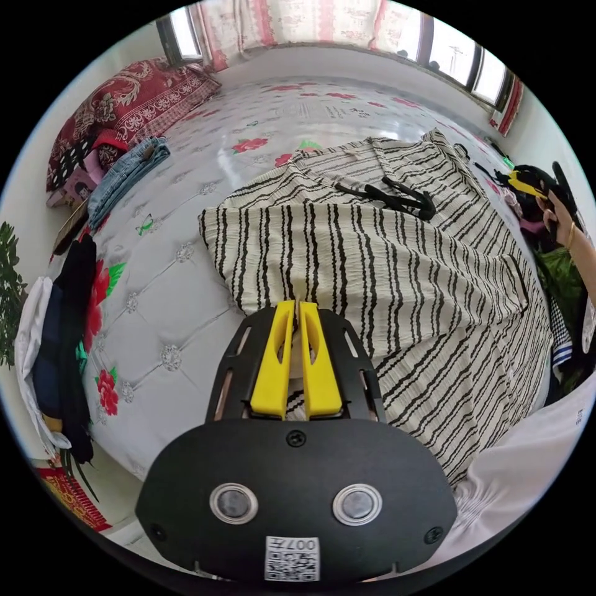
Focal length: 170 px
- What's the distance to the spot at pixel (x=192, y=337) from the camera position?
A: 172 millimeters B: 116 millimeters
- A
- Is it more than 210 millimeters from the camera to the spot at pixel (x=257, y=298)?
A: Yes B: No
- B
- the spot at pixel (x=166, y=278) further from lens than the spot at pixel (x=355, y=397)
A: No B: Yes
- B
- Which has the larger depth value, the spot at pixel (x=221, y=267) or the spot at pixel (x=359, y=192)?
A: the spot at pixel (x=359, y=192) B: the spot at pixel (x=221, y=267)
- A
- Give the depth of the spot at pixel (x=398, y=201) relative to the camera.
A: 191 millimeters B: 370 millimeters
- A
